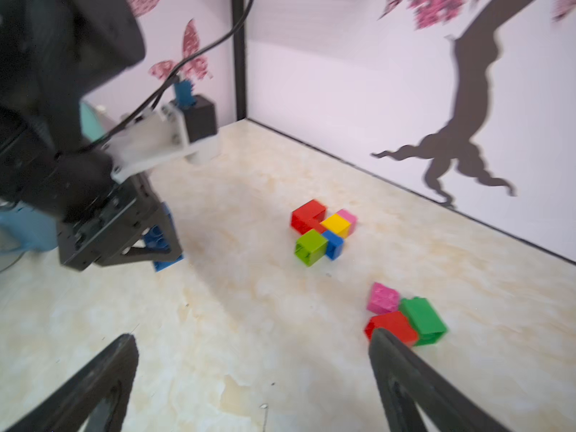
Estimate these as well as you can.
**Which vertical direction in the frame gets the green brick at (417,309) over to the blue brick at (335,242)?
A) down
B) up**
B

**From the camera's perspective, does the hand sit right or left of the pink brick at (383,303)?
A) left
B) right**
A

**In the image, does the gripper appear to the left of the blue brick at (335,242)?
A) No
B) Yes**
B

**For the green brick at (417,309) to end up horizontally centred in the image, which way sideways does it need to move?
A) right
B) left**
B

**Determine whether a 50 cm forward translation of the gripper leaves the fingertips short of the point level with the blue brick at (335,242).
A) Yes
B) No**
B

